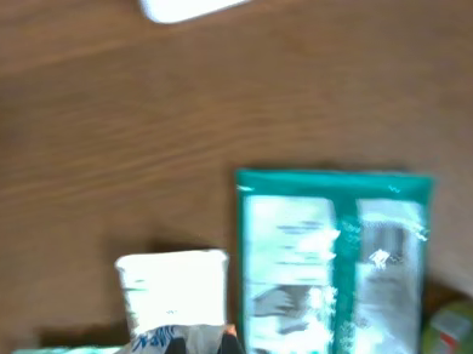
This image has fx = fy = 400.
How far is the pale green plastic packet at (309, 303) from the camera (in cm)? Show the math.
Physical size ~ 13.1 cm
Endpoints: (241, 303), (420, 303)
Size in pixels = 420 - 241 = 179 px
Distance = focal length * physical size / size in pixels = 400 * 13.1 / 179 = 29.3 cm
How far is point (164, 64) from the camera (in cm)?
29.4
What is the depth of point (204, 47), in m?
0.29
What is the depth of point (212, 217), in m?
0.30
